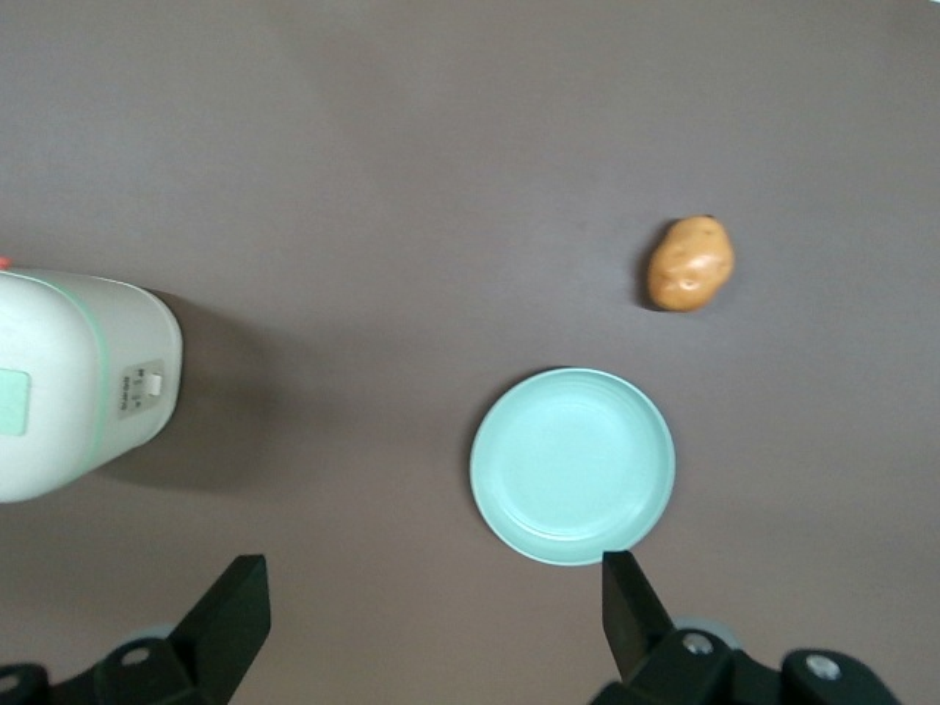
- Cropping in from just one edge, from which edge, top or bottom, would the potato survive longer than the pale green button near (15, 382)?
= bottom
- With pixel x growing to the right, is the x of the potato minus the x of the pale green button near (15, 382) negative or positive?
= positive
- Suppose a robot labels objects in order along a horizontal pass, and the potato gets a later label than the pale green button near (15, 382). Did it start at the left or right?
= left
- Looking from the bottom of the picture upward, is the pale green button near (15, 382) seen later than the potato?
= no
